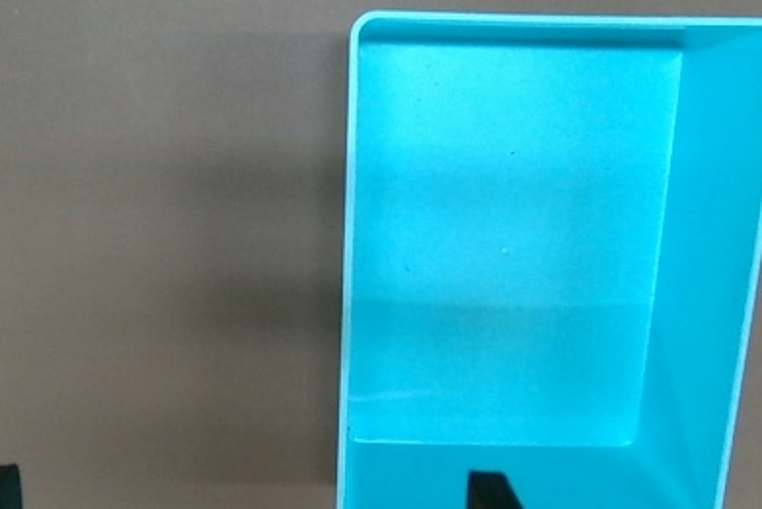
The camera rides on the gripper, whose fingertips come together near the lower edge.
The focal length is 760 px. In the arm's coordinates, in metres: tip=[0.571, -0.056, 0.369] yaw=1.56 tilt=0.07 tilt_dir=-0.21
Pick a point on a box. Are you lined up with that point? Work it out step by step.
Box: pixel (550, 274)
Going straight down, the gripper lands at: (287, 204)
Offset right in the picture: about 0.186 m
Offset up in the picture: about -0.053 m
Picture right, in the arm's axes = (cos(yaw), sin(yaw)) = (cos(1.56), sin(1.56)) = (0.011, 1.000)
Picture up, in the arm's axes = (-sin(yaw), cos(yaw)) = (-1.000, 0.011)
Move = offset right * picture right + offset up * picture up = 0.186 * (0.011, 1.000) + (-0.053) * (-1.000, 0.011) = (0.055, 0.185) m
New position = tip + move = (0.571, -0.056) + (0.055, 0.185) = (0.626, 0.129) m
Length of the move = sqrt(0.055^2 + 0.185^2) = 0.193 m
Lined up (within 0.02 m)? 0.193 >= 0.02, so no
